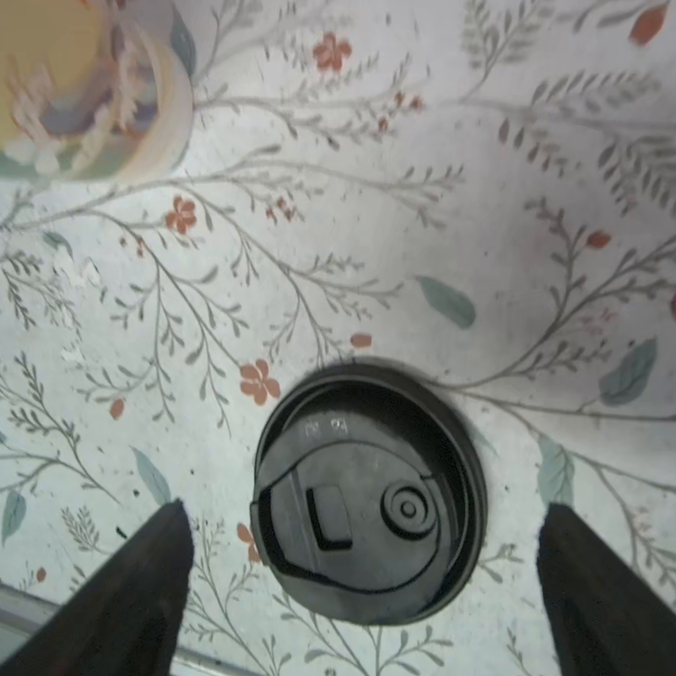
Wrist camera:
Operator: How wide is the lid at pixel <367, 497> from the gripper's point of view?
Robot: about 0.084 meters
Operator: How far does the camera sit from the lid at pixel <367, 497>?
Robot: about 0.156 meters
